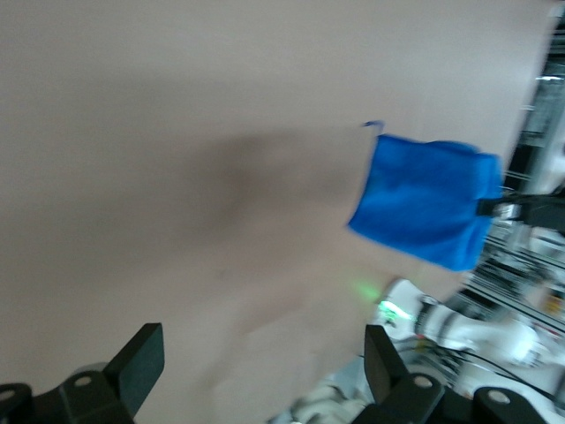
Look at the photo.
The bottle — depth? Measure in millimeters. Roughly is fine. bottle not found
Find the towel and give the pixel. <427, 203>
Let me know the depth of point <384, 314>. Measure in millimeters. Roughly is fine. 1117 mm
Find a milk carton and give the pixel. not visible
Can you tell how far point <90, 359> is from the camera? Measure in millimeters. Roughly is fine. 533 mm
